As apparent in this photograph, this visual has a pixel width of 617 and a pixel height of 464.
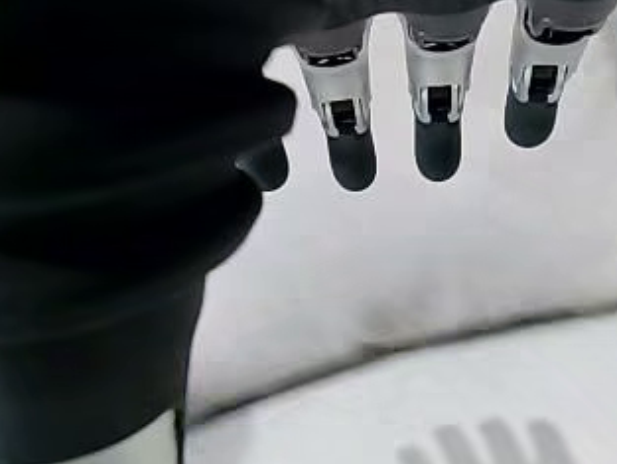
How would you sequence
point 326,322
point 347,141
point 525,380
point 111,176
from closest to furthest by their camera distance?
point 111,176 → point 347,141 → point 525,380 → point 326,322

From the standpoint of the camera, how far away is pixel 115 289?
0.214ft

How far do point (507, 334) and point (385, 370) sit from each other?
0.079 meters

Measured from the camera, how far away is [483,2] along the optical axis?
9.2 centimetres

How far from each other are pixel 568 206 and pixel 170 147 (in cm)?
30.5

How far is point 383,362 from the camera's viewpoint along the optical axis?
1.284ft

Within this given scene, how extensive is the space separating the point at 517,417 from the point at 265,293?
0.591ft

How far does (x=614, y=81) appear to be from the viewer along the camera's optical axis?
1.142ft

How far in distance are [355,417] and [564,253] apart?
0.153 m

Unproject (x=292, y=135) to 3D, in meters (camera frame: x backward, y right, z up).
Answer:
(-0.386, -0.009, 0.059)

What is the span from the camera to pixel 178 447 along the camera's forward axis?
8.5 cm

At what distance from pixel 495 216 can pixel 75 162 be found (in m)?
0.314

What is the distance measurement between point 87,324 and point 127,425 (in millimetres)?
15

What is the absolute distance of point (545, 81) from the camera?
0.142 meters

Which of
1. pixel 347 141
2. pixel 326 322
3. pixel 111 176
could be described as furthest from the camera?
pixel 326 322

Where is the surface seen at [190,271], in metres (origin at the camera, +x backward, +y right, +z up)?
(-0.069, -0.012, -0.004)

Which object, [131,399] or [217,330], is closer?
[131,399]

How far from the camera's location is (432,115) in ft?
0.557

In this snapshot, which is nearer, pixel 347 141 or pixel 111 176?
pixel 111 176

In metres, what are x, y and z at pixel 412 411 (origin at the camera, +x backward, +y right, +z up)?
(-0.337, 0.057, -0.099)

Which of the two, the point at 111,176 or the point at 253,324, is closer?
the point at 111,176

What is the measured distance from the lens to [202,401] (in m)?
0.459

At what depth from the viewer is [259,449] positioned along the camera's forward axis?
1.381 feet
